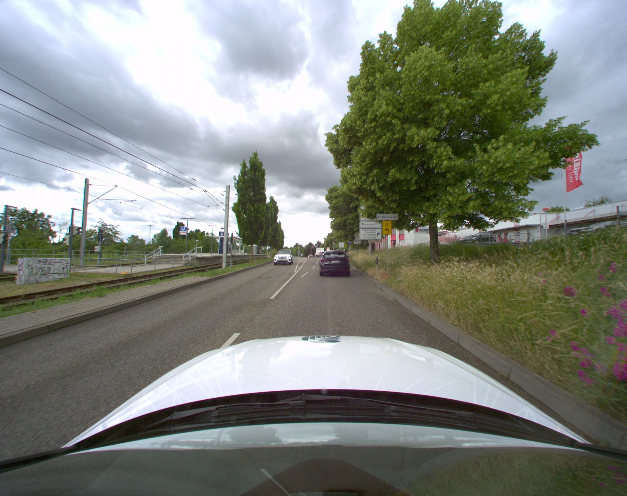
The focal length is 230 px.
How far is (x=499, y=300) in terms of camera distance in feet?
13.8

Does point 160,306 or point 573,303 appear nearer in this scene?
point 573,303

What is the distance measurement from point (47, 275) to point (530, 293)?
20170 millimetres

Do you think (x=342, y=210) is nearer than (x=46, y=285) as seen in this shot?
No

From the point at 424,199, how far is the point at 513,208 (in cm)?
359

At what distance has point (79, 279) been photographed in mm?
13813

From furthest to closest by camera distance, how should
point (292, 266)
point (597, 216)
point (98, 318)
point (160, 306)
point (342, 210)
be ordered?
1. point (342, 210)
2. point (292, 266)
3. point (597, 216)
4. point (160, 306)
5. point (98, 318)

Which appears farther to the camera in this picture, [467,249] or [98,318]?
[467,249]

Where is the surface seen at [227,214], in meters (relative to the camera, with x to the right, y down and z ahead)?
(-8.41, -2.93, 21.90)

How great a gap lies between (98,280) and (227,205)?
1099 centimetres

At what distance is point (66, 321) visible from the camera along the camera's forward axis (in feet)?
15.5

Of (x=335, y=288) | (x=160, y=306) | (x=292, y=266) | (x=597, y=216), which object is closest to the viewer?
(x=160, y=306)

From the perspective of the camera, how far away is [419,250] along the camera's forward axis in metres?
14.1

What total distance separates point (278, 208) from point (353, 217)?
2226 cm

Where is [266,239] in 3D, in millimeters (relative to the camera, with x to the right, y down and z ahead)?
(-6844, -987, 31165)

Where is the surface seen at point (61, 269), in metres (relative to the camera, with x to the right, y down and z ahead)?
(-14.75, 1.28, 13.49)

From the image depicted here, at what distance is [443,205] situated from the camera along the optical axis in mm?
8371

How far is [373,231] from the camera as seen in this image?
2139 centimetres

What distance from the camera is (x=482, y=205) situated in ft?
25.8

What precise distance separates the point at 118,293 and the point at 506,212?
1195cm

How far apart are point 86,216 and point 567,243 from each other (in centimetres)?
3089

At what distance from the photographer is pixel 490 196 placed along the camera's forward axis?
25.0ft

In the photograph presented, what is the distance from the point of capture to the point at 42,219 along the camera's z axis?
5896 cm
